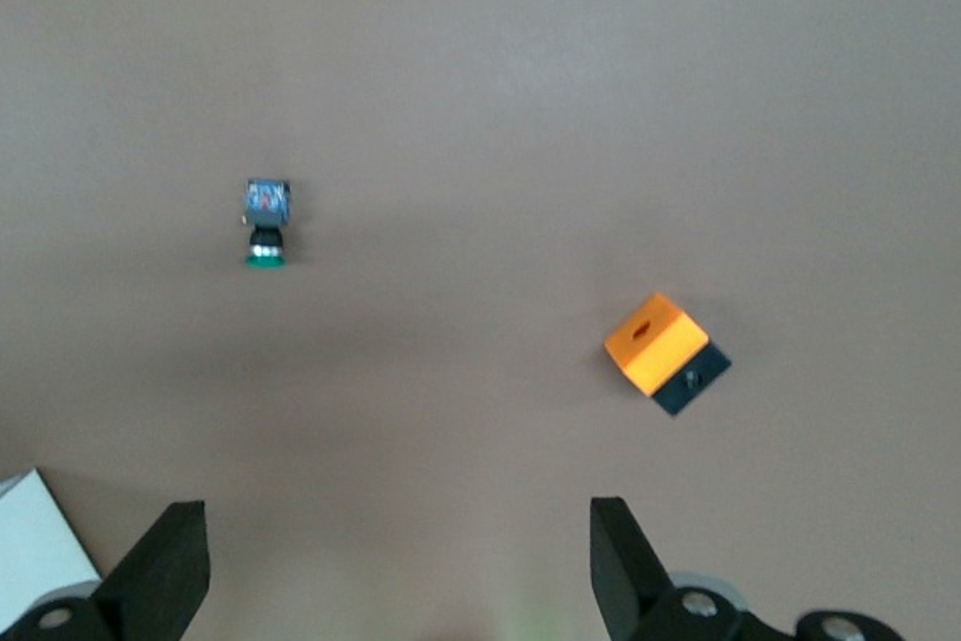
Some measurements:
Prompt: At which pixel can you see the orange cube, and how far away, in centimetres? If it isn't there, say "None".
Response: column 665, row 355, 55.1 cm

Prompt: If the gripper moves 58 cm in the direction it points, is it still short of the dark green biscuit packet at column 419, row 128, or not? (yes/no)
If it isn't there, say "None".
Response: None

